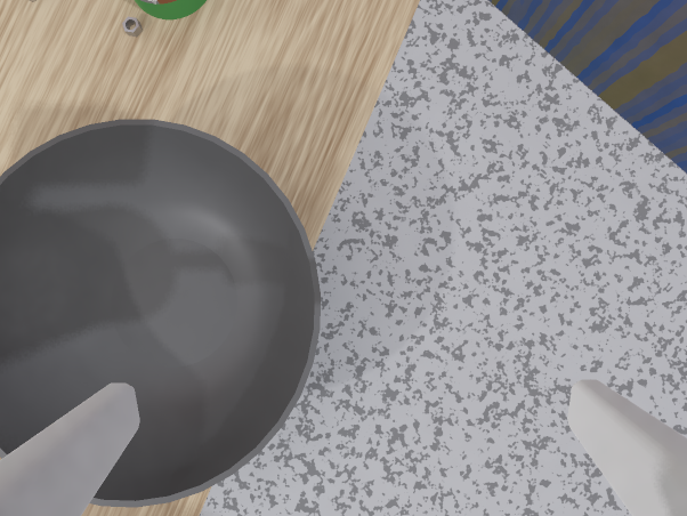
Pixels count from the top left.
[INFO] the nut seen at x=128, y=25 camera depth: 10 inches.
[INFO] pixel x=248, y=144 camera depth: 10 inches.
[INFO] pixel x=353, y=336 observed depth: 10 inches.
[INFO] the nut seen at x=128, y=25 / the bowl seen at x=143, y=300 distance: 7 inches.
